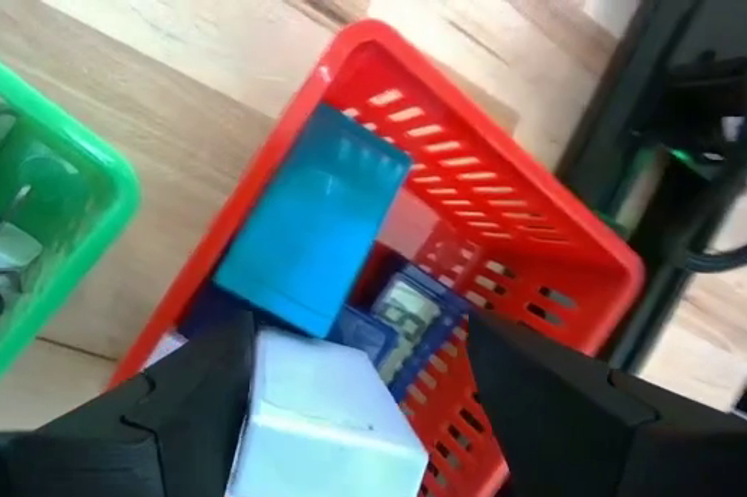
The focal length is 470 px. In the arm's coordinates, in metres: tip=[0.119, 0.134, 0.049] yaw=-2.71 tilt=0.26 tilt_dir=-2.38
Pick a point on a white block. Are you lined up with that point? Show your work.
White block: pixel (323, 424)
Where the gripper would land: (345, 299)
Error right in the picture ≈ -0.019 m
Error up in the picture ≈ -0.002 m
Picture right, in the arm's axes = (cos(yaw), sin(yaw)) = (cos(-2.71), sin(-2.71)) = (-0.908, -0.418)
Picture up, in the arm's axes = (-sin(yaw), cos(yaw)) = (0.418, -0.908)
Move = error right × picture right + error up × picture up = -0.019 × (-0.908, -0.418) + (-0.002) × (0.418, -0.908) = (0.016, 0.010) m
Target = tip + move = (0.119, 0.134) + (0.016, 0.010) = (0.135, 0.144) m
Distance to move = √(0.016² + 0.010²) = 0.019 m
Lined up (within 0.02 m)? 0.019 < 0.02, so yes
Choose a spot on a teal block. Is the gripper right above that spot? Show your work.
Teal block: pixel (317, 216)
Where the gripper would land: (345, 299)
Error right in the picture ≈ -0.007 m
Error up in the picture ≈ 0.022 m
Picture right, in the arm's axes = (cos(yaw), sin(yaw)) = (cos(-2.71), sin(-2.71)) = (-0.908, -0.418)
Picture up, in the arm's axes = (-sin(yaw), cos(yaw)) = (0.418, -0.908)
Move = error right × picture right + error up × picture up = -0.007 × (-0.908, -0.418) + 0.022 × (0.418, -0.908) = (0.016, -0.017) m
Target = tip + move = (0.119, 0.134) + (0.016, -0.017) = (0.135, 0.117) m
Distance to move = √(0.016² + (-0.017)²) = 0.023 m
Lined up (within 0.02 m)? 0.023 ≥ 0.02, so no
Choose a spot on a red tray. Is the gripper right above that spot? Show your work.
Red tray: pixel (504, 189)
Where the gripper would land: (345, 299)
Error right in the picture ≈ 0.046 m
Error up in the picture ≈ 0.029 m
Picture right, in the arm's axes = (cos(yaw), sin(yaw)) = (cos(-2.71), sin(-2.71)) = (-0.908, -0.418)
Picture up, in the arm's axes = (-sin(yaw), cos(yaw)) = (0.418, -0.908)
Move = error right × picture right + error up × picture up = 0.046 × (-0.908, -0.418) + 0.029 × (0.418, -0.908) = (-0.030, -0.046) m
Target = tip + move = (0.119, 0.134) + (-0.030, -0.046) = (0.089, 0.088) m
Distance to move = √((-0.030)² + (-0.046)²) = 0.055 m
Lined up (within 0.02 m)? 0.055 ≥ 0.02, so no
